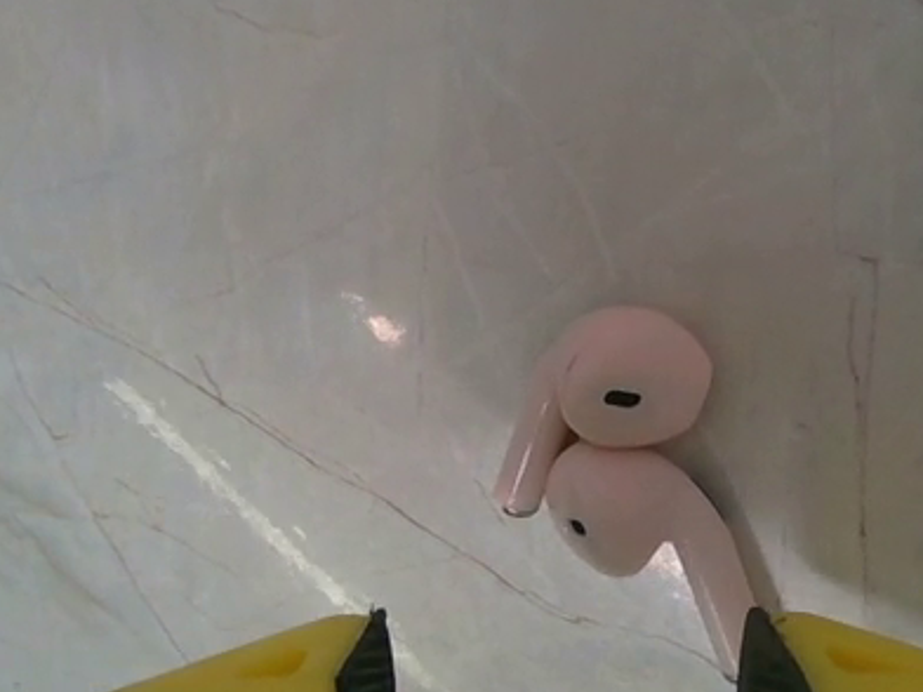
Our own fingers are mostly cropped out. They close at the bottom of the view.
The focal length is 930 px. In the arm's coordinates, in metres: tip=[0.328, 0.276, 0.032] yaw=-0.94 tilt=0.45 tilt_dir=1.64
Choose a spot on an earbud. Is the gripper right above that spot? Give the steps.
Earbud: pixel (625, 380)
Spot straight below the gripper: (614, 587)
Gap right in the picture ~ 0.002 m
Gap up in the picture ~ 0.025 m
Picture right, in the arm's axes = (cos(yaw), sin(yaw)) = (cos(-0.94), sin(-0.94)) = (0.590, -0.808)
Picture up, in the arm's axes = (-sin(yaw), cos(yaw)) = (0.808, 0.590)
Move = gap right * picture right + gap up * picture up = 0.002 * (0.590, -0.808) + 0.025 * (0.808, 0.590) = (0.021, 0.013) m
Goal = tip + move = (0.328, 0.276) + (0.021, 0.013) = (0.349, 0.289) m
Distance to move = sqrt(0.021**2 + 0.013**2) = 0.025 m
Lined up (within 0.02 m)? 0.025 >= 0.02, so no
